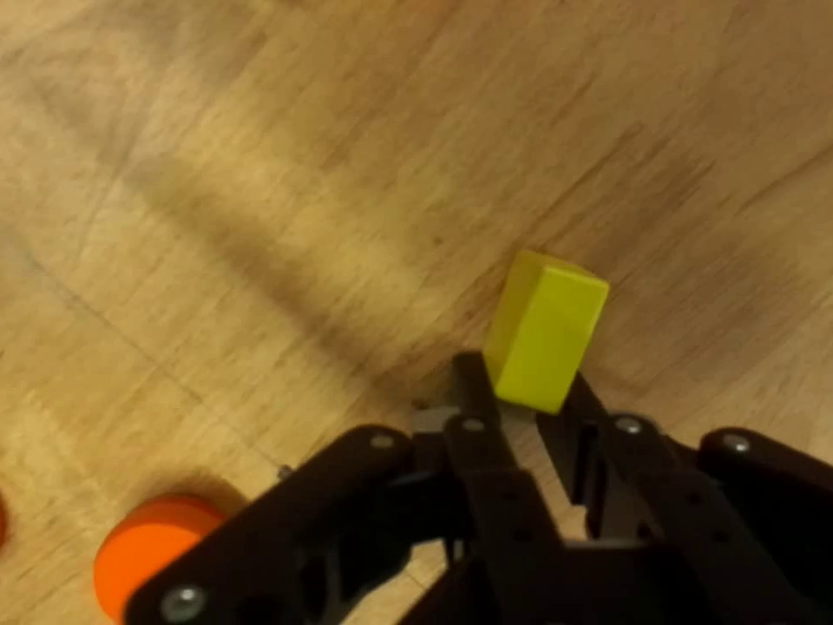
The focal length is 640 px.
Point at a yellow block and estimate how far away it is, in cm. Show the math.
Position in the image: (549, 342)
Edges: (514, 407), (564, 262)
Size in pixels = sqrt((564 - 514)**2 + (407 - 262)**2) = 153 px
Real size ~ 3.6 cm
Distance from the camera = focal length * real size / size in pixels = 640 * 3.6 / 153 = 15.1 cm
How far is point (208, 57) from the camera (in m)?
0.148
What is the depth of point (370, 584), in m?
0.116
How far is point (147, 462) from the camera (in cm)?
17.5
